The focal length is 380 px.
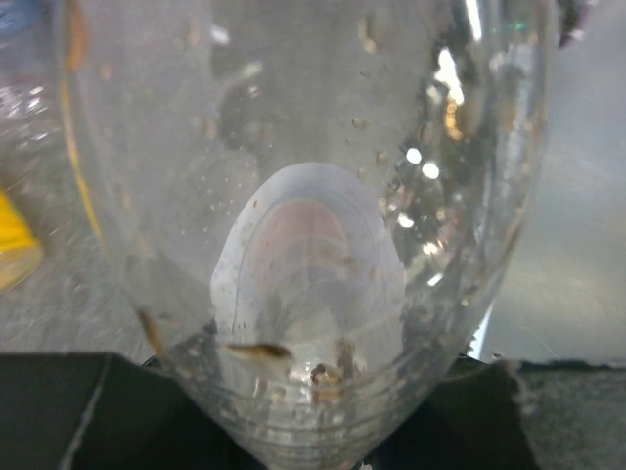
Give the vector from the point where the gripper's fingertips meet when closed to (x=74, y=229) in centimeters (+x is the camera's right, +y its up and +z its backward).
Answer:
(-19.0, 2.5, -14.9)

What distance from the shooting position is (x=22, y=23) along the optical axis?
284 mm

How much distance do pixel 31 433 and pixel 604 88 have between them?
0.548m

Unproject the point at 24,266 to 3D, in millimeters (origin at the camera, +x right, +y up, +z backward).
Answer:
(-211, -22, -272)

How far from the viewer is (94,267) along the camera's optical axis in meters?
0.299

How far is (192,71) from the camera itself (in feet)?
1.462

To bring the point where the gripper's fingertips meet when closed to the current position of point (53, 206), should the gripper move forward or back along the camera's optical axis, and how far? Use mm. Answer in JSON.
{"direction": "forward", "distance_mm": 147}

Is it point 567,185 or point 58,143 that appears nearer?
point 58,143

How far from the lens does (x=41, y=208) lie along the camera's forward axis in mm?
294

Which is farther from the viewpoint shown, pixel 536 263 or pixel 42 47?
pixel 536 263

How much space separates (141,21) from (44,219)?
0.886 feet

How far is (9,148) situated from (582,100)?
0.545 meters

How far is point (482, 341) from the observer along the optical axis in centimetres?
36.5

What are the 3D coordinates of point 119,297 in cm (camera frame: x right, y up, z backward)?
(-15.7, -4.8, -30.1)

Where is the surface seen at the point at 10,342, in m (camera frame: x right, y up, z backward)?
(-0.230, -0.079, -0.283)

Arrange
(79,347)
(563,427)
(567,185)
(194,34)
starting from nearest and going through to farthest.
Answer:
1. (563,427)
2. (79,347)
3. (567,185)
4. (194,34)

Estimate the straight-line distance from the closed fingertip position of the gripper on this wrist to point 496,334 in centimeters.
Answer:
28.9

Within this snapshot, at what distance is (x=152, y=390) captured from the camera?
1.27 inches

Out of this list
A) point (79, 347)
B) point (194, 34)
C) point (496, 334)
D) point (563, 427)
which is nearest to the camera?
point (563, 427)

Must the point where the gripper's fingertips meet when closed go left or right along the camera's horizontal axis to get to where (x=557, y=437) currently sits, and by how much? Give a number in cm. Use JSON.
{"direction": "right", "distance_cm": 2.1}

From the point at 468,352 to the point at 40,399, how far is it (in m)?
0.376

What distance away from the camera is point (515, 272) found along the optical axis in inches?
14.89

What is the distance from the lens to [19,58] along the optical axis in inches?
11.74

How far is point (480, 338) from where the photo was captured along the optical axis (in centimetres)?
36.4

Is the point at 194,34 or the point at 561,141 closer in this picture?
the point at 561,141

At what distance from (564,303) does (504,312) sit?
7.1 centimetres

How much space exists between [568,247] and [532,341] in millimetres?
105
